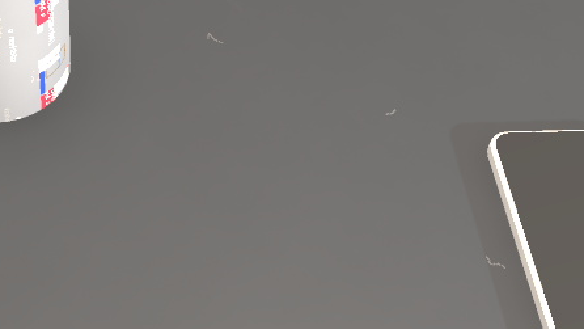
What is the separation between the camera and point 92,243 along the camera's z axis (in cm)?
45.3

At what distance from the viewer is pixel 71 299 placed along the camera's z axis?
43.5 centimetres

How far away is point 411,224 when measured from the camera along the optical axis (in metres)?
0.486

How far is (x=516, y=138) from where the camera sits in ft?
1.695

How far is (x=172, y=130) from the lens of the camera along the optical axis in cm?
49.9

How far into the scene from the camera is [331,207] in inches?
19.09
